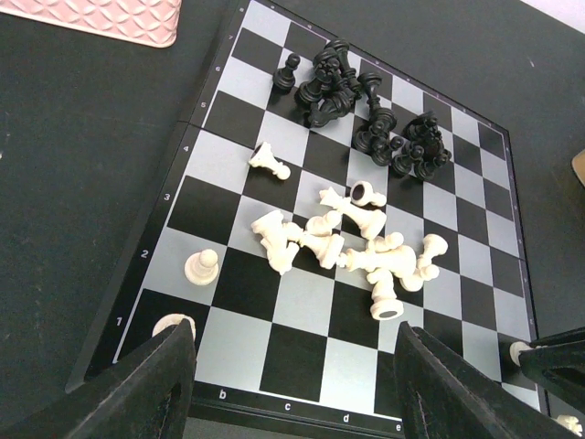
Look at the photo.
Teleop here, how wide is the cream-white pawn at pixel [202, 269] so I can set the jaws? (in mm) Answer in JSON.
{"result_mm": 15}

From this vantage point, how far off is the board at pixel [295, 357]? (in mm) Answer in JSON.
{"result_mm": 176}

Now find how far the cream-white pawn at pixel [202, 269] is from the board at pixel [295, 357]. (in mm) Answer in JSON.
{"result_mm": 63}

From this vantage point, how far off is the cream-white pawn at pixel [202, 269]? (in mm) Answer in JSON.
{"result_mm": 166}

